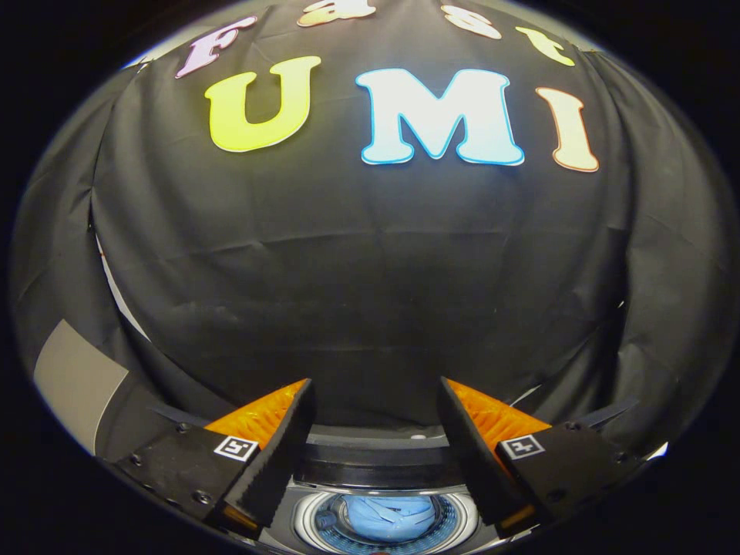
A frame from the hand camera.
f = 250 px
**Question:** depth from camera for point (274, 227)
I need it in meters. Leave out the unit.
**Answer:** 0.570

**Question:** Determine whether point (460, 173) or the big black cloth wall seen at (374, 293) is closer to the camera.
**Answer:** point (460, 173)

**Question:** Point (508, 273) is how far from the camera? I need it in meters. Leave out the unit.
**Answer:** 0.550

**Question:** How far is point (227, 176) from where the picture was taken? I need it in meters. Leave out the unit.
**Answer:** 0.503

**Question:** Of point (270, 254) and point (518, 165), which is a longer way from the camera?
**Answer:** point (270, 254)

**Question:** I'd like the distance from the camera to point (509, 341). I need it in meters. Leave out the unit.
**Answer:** 0.659

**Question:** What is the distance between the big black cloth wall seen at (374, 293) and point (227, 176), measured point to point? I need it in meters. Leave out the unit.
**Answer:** 0.521

